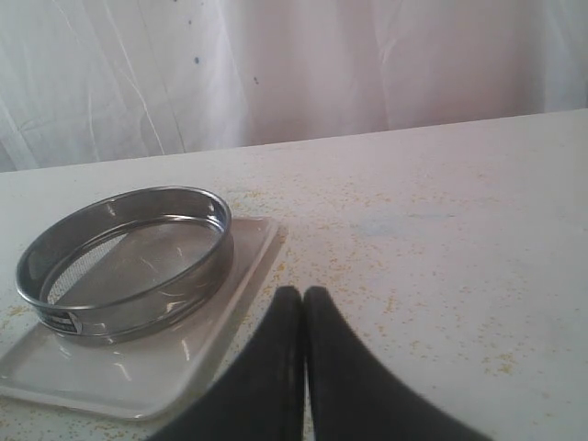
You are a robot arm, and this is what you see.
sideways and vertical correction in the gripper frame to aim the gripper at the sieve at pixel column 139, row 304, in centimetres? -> 12.3 cm to the left, then 13.2 cm down.
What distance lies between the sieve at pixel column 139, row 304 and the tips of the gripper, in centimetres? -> 28.2 cm.
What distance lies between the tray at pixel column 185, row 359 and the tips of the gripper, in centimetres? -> 27.3 cm.
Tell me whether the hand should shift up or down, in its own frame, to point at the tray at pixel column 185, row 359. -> Down.
